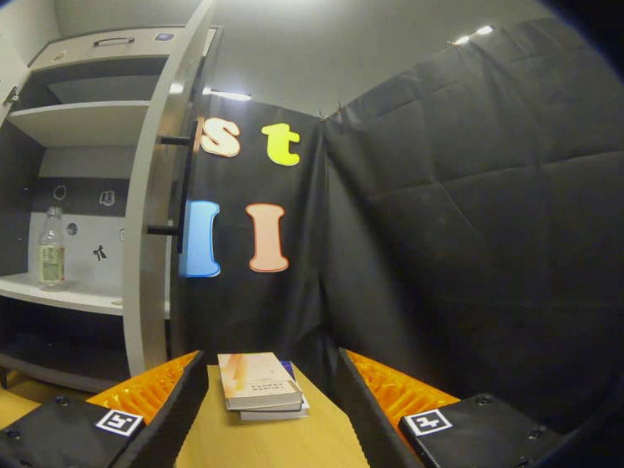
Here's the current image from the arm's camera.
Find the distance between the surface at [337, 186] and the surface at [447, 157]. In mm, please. 537 millimeters.
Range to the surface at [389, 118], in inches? 37.2 inches.
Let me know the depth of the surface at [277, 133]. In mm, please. 1200 millimeters.
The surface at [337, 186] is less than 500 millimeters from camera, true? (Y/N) N.
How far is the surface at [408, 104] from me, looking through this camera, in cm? 86.8 centimeters.
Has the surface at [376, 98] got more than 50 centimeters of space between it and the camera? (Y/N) Y.
